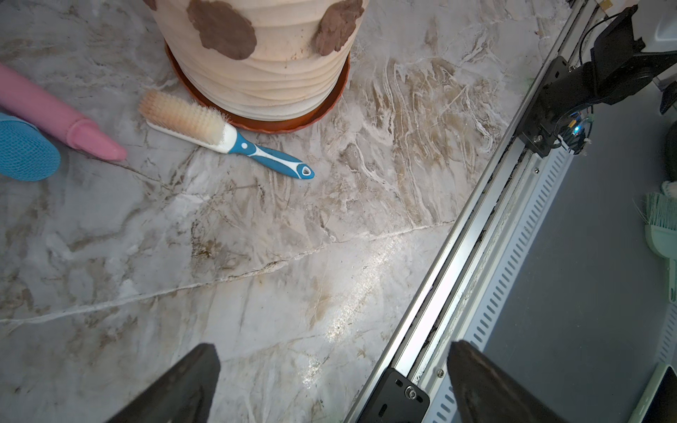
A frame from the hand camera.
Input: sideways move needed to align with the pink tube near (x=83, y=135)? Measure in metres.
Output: left: 0.241
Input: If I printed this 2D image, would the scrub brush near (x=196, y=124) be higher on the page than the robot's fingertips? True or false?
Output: true
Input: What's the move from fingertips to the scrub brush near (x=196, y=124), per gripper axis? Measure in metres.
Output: left: 0.146, up: 0.059 and forward: 0.206
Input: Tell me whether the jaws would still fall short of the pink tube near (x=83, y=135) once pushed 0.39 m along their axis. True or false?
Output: false
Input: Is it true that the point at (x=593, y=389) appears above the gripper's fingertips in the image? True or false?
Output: false
